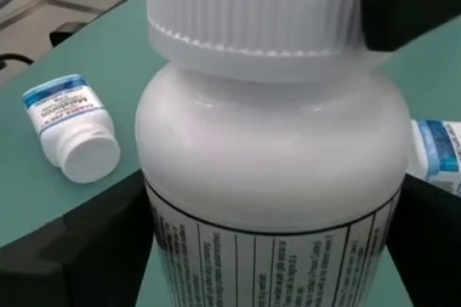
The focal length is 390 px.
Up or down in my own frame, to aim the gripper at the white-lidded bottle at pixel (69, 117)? Down.
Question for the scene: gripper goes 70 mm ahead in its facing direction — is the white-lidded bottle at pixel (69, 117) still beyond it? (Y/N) Y.
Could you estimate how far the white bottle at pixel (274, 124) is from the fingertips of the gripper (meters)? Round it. Roughly 0.04 m.
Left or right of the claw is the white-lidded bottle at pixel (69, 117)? Left.
